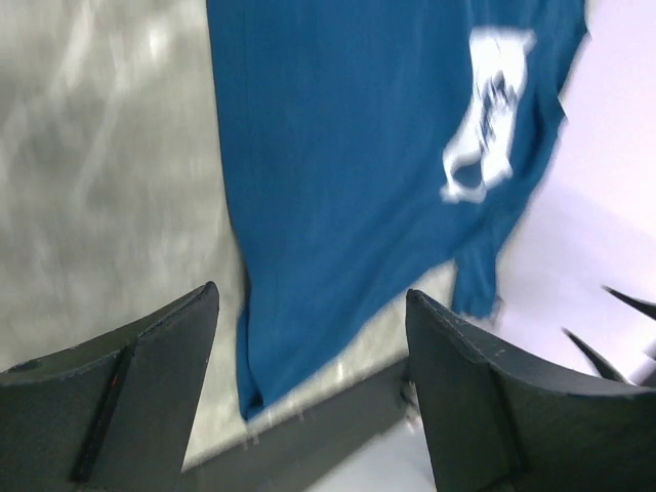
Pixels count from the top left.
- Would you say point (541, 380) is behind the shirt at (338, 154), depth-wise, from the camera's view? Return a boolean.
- false
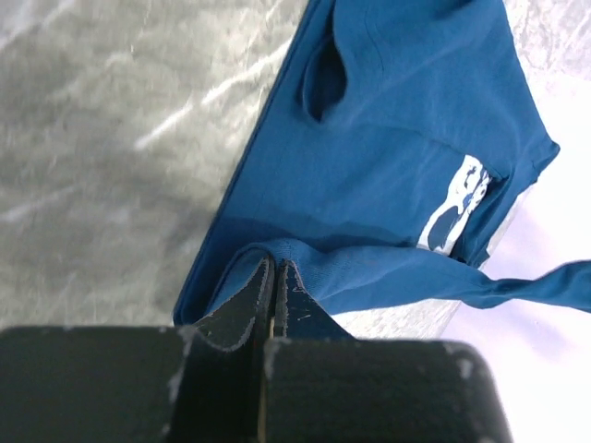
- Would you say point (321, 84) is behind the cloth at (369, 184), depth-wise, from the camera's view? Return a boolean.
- false
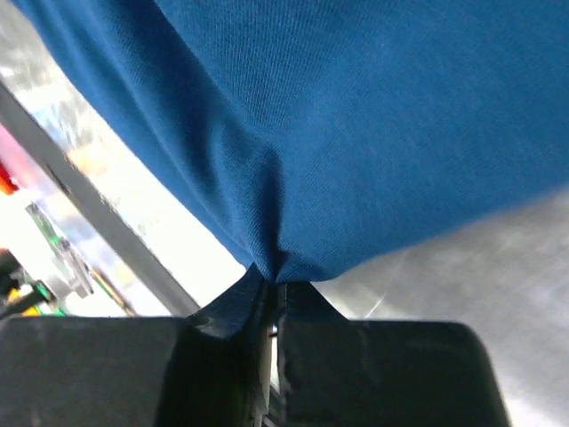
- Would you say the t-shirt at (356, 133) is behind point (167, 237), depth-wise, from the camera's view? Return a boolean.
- false
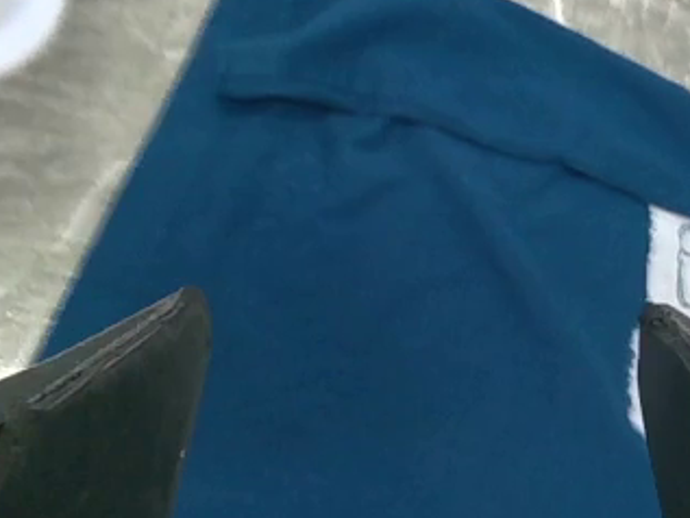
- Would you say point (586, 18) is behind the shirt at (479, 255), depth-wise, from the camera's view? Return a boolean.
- true
